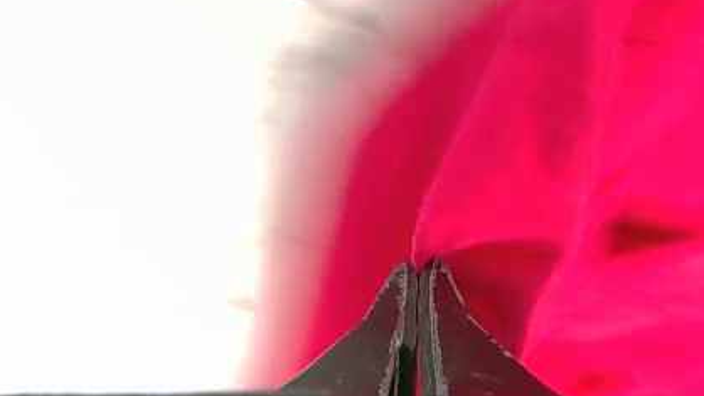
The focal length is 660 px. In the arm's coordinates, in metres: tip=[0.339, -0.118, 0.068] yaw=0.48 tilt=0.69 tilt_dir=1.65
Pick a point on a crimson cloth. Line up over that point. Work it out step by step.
Crimson cloth: pixel (672, 165)
Spot straight below the gripper: (363, 215)
Offset right in the image ~ 0.095 m
Offset up in the image ~ 0.012 m
Image right, in the arm's axes = (cos(yaw), sin(yaw)) = (cos(0.48), sin(0.48)) = (0.887, 0.462)
Image up, in the arm's axes = (-sin(yaw), cos(yaw)) = (-0.462, 0.887)
Move = offset right * image right + offset up * image up = 0.095 * (0.887, 0.462) + 0.012 * (-0.462, 0.887) = (0.079, 0.055) m
New position = tip + move = (0.339, -0.118) + (0.079, 0.055) = (0.418, -0.063) m
Distance to move = sqrt(0.079**2 + 0.055**2) = 0.096 m
Lined up before the move (within 0.02 m)? 0.096 >= 0.02, so no
